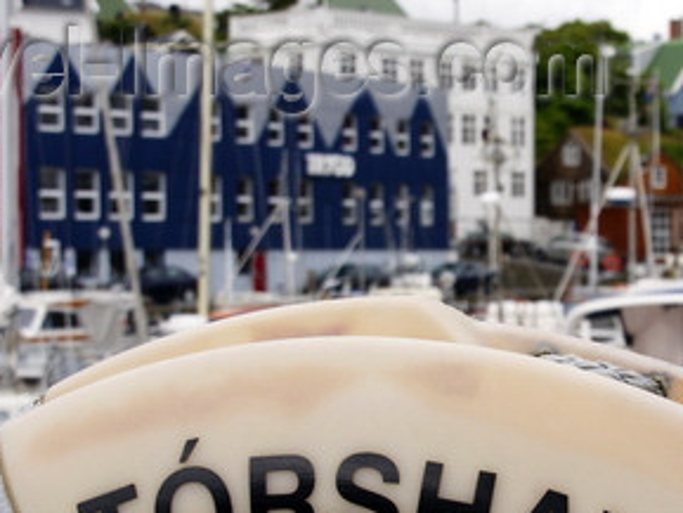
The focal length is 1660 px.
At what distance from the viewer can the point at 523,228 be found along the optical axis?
261 ft

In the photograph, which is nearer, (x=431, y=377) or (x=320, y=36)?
(x=431, y=377)

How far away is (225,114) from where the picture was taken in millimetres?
55686

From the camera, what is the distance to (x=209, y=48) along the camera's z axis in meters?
23.2

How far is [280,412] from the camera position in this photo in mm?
3211

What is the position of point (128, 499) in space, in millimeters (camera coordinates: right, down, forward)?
(-411, 473, 3256)

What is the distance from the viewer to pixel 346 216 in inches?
2455

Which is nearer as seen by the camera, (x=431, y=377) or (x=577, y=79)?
(x=431, y=377)

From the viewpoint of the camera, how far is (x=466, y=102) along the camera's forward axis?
77201 mm

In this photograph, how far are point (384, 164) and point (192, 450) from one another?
60.7 m

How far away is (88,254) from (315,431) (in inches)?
2045

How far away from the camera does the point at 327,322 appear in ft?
13.3

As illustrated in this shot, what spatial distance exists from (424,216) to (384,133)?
12.0ft

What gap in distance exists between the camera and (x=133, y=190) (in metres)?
56.6

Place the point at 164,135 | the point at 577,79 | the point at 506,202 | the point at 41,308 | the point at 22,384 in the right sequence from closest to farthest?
the point at 577,79 < the point at 22,384 < the point at 41,308 < the point at 164,135 < the point at 506,202

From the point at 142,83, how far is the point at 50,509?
32.5m

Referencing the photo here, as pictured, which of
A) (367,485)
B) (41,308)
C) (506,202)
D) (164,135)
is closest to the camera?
(367,485)

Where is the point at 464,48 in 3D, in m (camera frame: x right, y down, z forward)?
(4.19, -7.06, 56.83)

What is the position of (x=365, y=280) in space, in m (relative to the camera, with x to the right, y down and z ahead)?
(0.82, 0.82, 57.91)

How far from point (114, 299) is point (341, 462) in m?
33.5

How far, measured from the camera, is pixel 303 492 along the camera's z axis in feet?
10.4

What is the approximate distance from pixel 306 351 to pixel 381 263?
59556 mm

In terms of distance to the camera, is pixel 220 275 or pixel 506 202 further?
pixel 506 202
